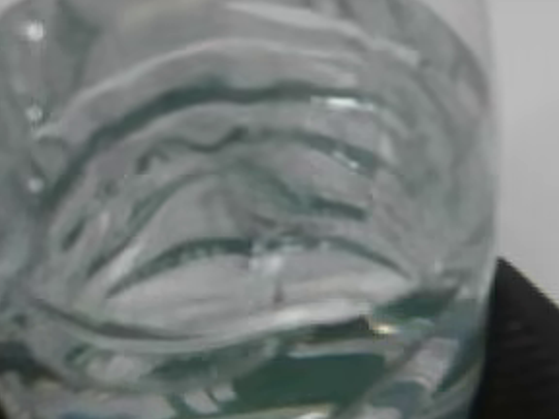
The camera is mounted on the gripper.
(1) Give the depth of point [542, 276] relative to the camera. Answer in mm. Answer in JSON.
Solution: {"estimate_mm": 235}
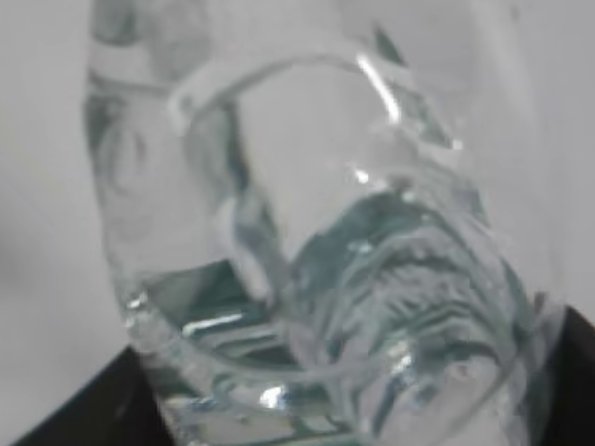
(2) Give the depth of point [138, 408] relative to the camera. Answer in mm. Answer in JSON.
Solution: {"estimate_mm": 91}
